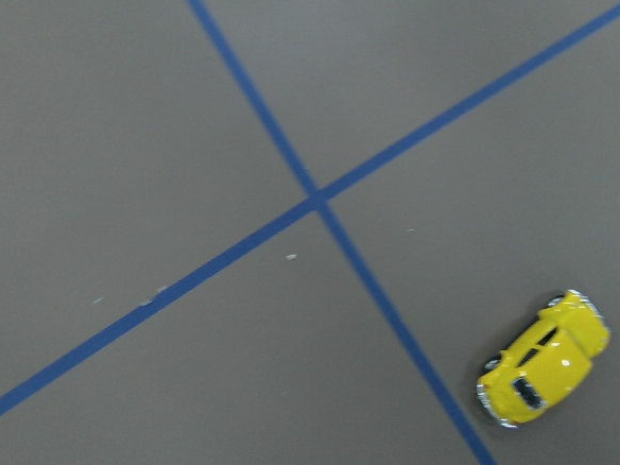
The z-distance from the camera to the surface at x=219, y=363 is 35.0 cm.
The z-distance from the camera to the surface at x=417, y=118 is 38.7 cm.
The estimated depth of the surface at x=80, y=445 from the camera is 33.4 cm.
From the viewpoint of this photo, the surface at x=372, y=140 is 38.1 cm away.
